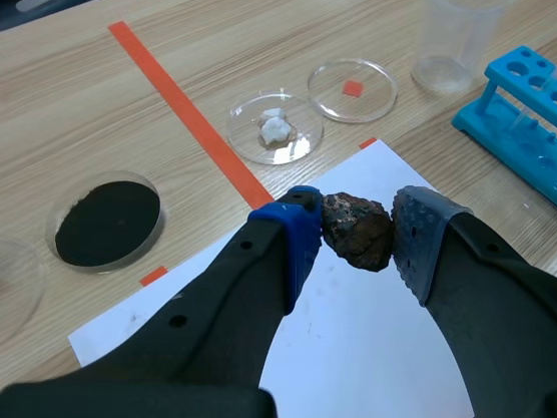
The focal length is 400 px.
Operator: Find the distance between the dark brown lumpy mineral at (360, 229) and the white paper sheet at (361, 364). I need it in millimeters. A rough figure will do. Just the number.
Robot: 162
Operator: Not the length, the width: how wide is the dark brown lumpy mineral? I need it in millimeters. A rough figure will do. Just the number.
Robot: 25
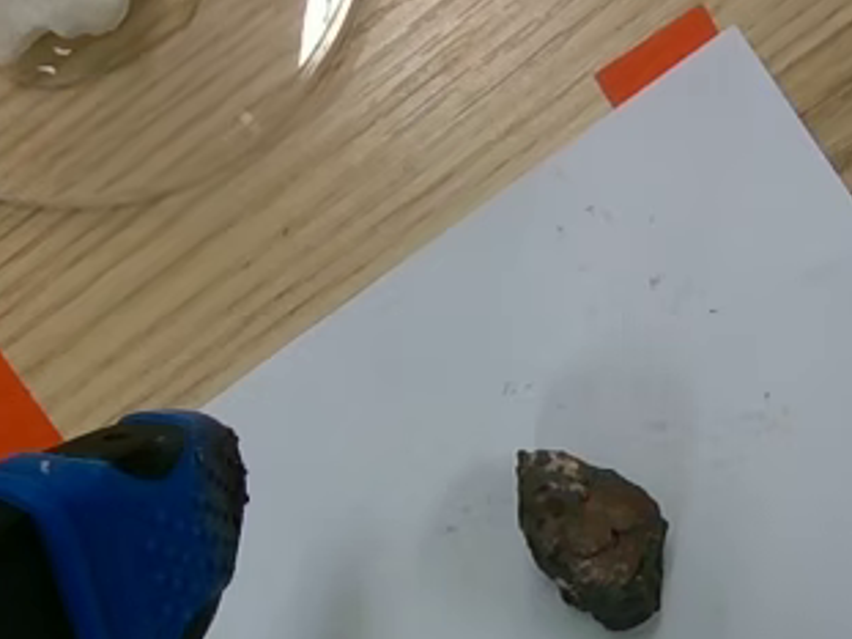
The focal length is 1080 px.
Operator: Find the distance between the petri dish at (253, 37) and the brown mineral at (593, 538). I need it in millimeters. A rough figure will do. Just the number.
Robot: 89
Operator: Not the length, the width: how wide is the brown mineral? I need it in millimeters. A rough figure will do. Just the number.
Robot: 19
